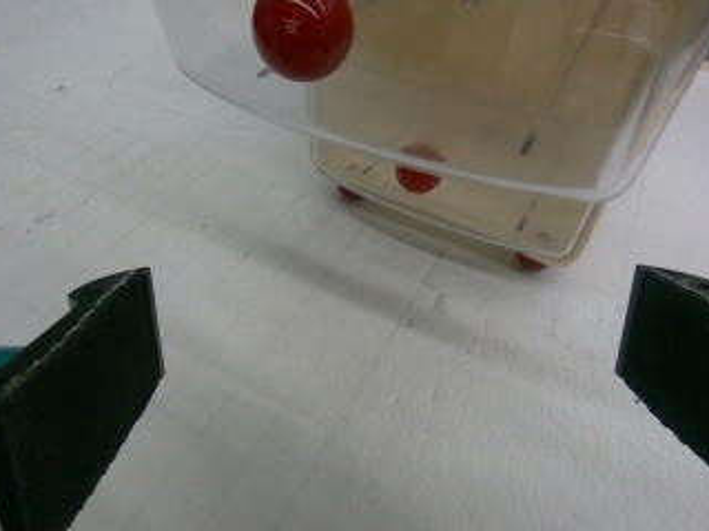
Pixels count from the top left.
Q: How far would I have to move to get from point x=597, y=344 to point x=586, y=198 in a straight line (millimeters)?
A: 61
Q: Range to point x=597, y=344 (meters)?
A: 0.189
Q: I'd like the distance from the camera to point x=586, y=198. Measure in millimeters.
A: 163
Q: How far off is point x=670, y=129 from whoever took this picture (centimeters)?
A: 29.6
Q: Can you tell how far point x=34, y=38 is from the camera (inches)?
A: 15.2
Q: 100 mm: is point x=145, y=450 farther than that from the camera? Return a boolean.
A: True
